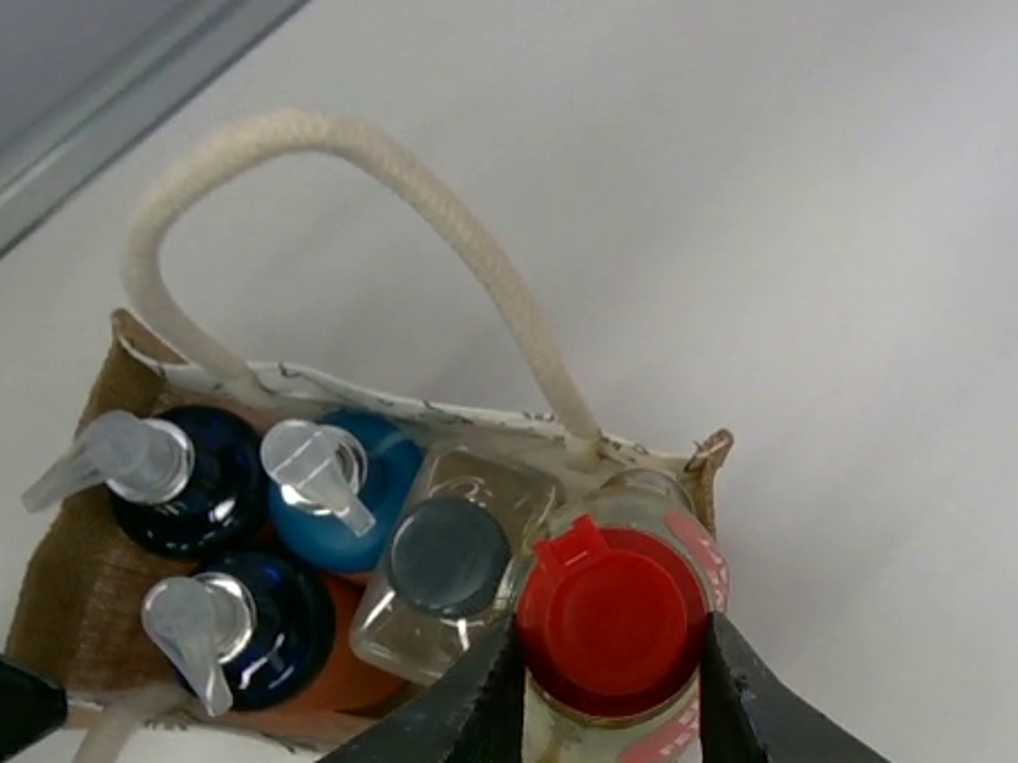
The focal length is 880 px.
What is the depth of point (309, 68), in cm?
48.4
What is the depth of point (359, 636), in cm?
26.0
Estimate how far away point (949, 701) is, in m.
0.416
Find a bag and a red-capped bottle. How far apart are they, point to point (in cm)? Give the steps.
Bag: at (77, 634), depth ≈ 28.9 cm
Red-capped bottle: at (623, 589), depth ≈ 13.3 cm
Difference across the image ≈ 18.6 cm
Depth difference = 28.9 - 13.3 = 15.6 cm
Straight-line distance = √(difference across the image² + depth difference²) = √(18.6² + 15.6²) = 24.3 cm
